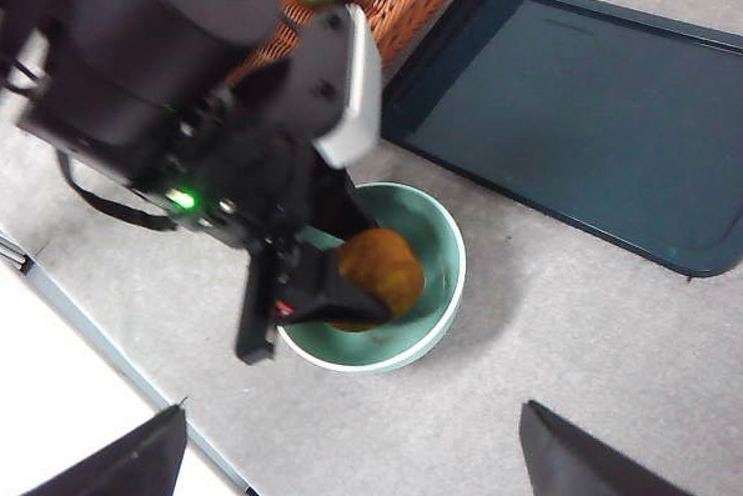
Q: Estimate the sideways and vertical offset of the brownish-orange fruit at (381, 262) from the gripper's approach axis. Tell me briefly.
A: Go 0.6 in right and 1.1 in down.
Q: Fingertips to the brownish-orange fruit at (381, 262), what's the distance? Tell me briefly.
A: Around 7.5 in to the brownish-orange fruit at (381, 262).
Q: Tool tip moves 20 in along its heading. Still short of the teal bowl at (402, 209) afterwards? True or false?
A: false
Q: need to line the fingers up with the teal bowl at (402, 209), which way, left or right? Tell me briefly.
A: Confirmed: right.
